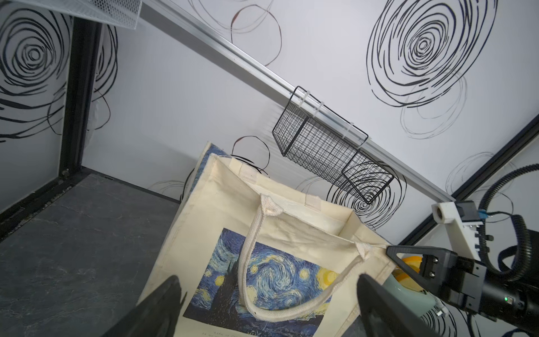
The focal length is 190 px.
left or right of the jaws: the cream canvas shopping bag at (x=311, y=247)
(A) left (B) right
(B) right
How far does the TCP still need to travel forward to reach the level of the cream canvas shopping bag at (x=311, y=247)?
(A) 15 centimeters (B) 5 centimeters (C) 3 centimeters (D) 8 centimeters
(A) 15 centimeters
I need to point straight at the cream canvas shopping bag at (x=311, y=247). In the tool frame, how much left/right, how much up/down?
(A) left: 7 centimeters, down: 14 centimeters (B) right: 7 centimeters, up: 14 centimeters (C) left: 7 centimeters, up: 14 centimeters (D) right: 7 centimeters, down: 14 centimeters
(D) right: 7 centimeters, down: 14 centimeters
